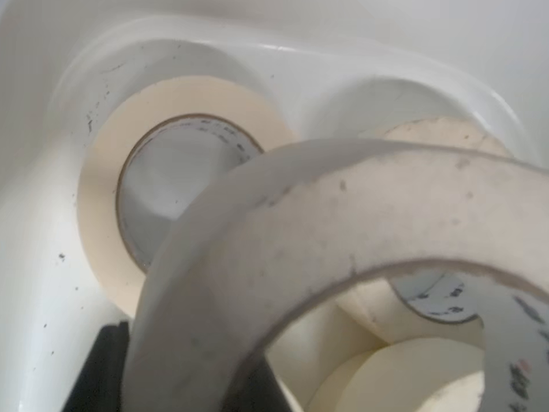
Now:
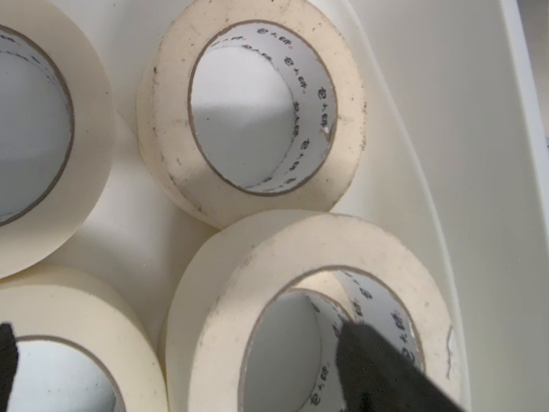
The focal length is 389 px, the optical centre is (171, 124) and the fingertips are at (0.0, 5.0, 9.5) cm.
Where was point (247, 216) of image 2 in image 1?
[417, 338]
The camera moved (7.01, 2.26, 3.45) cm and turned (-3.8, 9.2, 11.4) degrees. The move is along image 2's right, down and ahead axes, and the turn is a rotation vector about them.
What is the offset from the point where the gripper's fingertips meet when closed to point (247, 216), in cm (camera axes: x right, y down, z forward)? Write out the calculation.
Same point in image 1: (417, 338)
Lens distortion: small
With the camera's turn undone = (417, 338) rotated by (3.8, -9.2, -11.4) degrees = (362, 249)
Shift in x = 362 − 247 = 115 px
Pixels from centre = 362 − 171 = 191 px
Depth = (focal length × move right − pixels from centre × move ahead) ÷ shift = (389 × 7.01 − 191 × 3.45) ÷ 115 = (2726.89 − 658.95) ÷ 115 = 2067.94 ÷ 115 = 18.0 cm
Right of the camera ≈ 3.5 cm
Down from the camera ≈ 4.0 cm
Offset = (right, down, depth) − fingertips = (3.5, 4.0, 18.0) − (0.0, 5.0, 9.5) = (3.5, -1.0, 8.5) cm
Is that point where the fingertips would close? no
